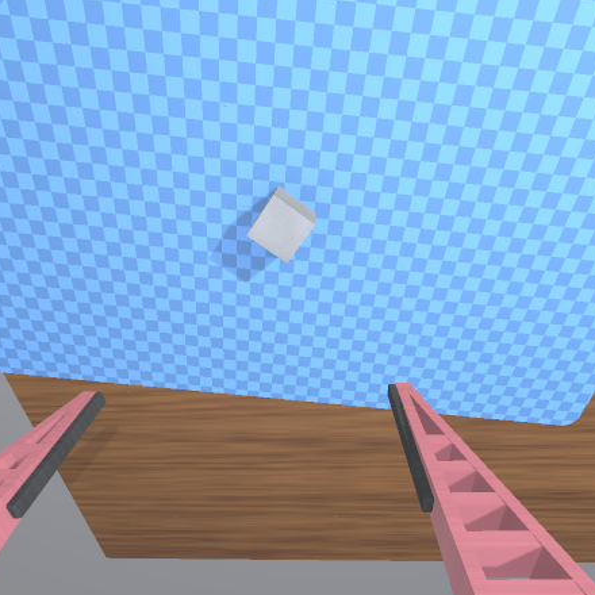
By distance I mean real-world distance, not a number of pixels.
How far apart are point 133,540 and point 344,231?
0.43 m

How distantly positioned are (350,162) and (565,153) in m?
0.12

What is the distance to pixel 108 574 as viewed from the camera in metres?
1.67

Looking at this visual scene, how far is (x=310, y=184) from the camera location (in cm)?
22.7

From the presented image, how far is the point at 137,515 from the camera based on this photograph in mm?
389

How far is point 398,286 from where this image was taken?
0.25 meters

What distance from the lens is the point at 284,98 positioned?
207 mm

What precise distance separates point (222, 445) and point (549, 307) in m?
0.29

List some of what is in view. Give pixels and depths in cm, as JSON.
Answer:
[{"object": "block", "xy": [283, 225], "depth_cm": 21.0}]

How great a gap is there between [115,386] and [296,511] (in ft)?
0.74

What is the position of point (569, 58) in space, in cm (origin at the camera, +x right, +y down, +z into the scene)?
(14.2, -12.4, 19.3)

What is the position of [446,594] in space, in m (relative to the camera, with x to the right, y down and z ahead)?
(0.694, 1.374, 1.626)

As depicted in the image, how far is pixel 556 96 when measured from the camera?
20.1 cm

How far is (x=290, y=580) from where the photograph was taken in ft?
5.35

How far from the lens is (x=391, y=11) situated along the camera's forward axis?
0.618 ft
